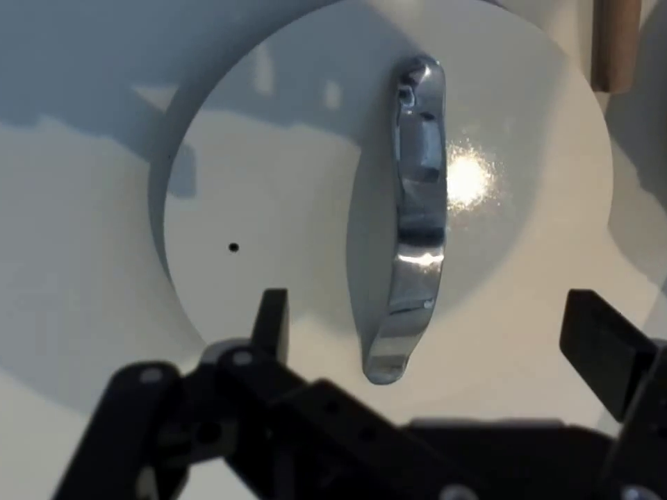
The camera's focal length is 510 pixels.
I want to know how far the surface at (587, 419) is from the lid at (310, 209). Round it. -> Around 24 cm, point to point.
The surface at (560, 33) or the surface at (492, 307): which one is farther away from the camera? -> The surface at (492, 307) is the more distant one.
Say how much deeper the surface at (587, 419) sits than the surface at (635, 74). Round it. -> Around 10 cm deeper.
Check which of the lid at (310, 209) and the surface at (435, 378) is farther from the camera. -> I think the surface at (435, 378).
How far from the camera would you say the surface at (107, 192) is? Round it. -> Roughly 22 cm.
